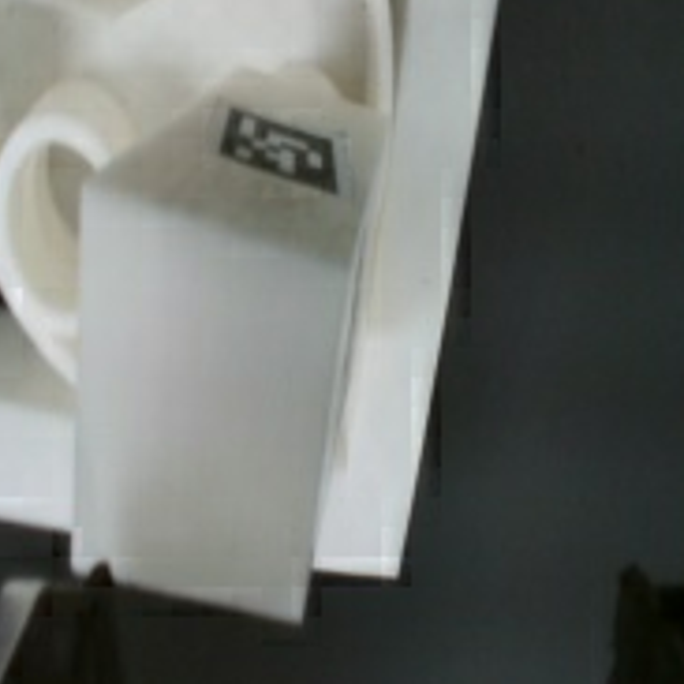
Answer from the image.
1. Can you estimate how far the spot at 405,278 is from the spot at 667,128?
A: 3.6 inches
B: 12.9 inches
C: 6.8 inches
A: 3.6 inches
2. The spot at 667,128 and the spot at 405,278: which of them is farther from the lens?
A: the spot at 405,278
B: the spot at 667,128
B: the spot at 667,128
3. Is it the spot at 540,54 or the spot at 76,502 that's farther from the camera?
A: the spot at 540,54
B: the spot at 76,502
A: the spot at 540,54
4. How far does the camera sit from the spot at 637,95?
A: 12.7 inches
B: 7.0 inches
B: 7.0 inches
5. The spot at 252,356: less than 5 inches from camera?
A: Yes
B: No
A: Yes
